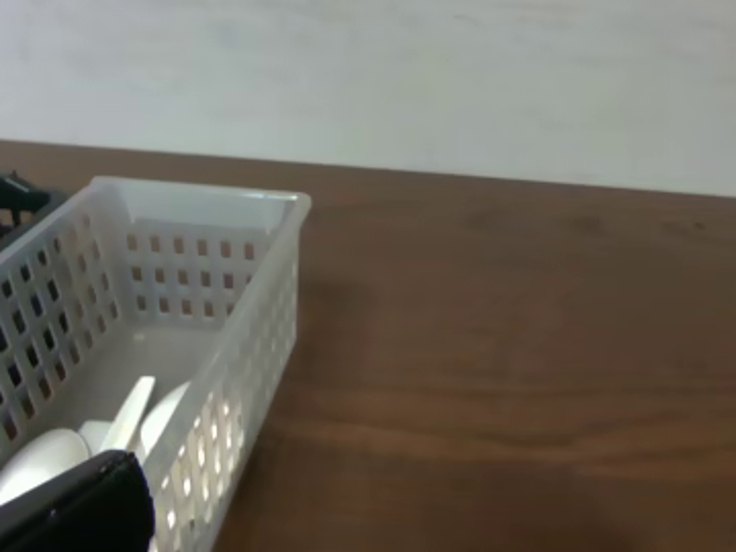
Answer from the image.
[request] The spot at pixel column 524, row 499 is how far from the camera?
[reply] About 302 millimetres from the camera.
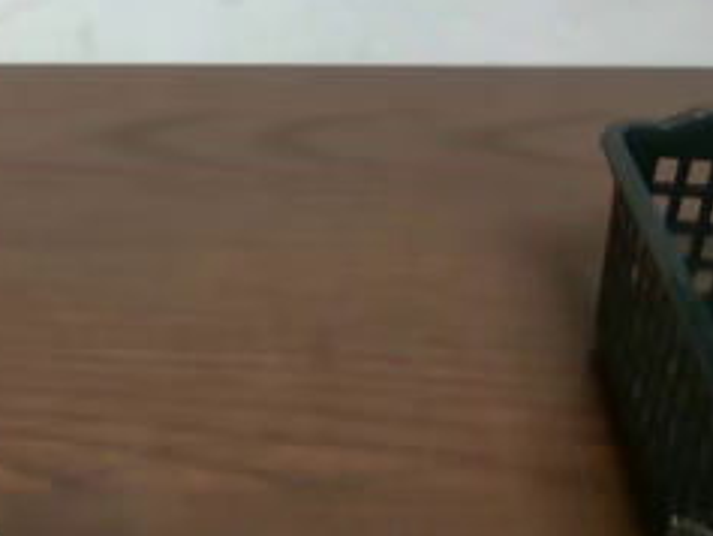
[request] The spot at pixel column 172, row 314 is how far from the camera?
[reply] About 394 millimetres from the camera.
